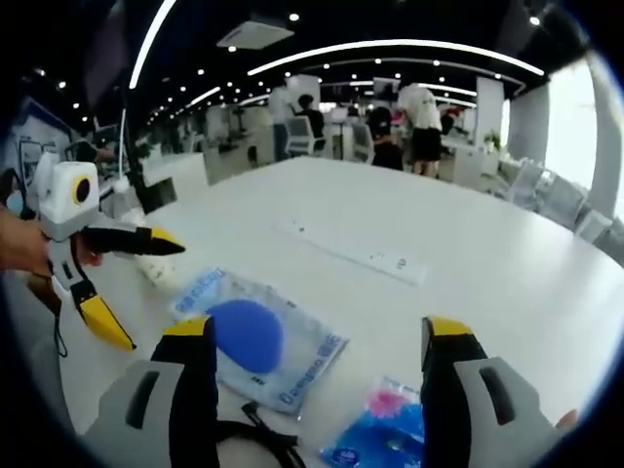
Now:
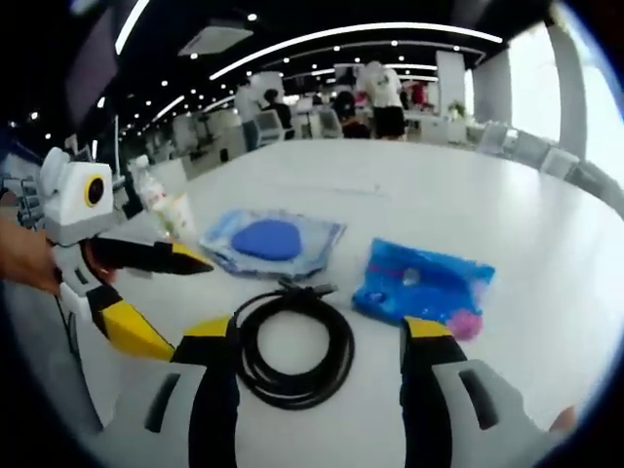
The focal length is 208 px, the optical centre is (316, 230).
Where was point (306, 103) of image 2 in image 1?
[341, 113]
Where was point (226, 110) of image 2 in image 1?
[262, 107]
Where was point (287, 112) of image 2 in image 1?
[320, 120]
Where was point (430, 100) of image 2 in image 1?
[465, 127]
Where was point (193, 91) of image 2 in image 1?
[229, 83]
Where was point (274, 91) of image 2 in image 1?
[309, 96]
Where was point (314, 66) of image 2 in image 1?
[353, 76]
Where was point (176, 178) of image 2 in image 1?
[197, 175]
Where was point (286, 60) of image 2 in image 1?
[326, 66]
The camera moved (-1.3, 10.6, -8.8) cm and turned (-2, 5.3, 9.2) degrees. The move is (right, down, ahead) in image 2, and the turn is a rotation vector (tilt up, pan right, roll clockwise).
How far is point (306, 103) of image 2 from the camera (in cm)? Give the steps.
Match in image 1: (341, 113)
Lens distortion: too large to triangulate
Depth ≈ 309.6 cm
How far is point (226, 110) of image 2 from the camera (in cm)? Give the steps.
Match in image 1: (262, 107)
Lens distortion: too large to triangulate
Depth ≈ 424.3 cm
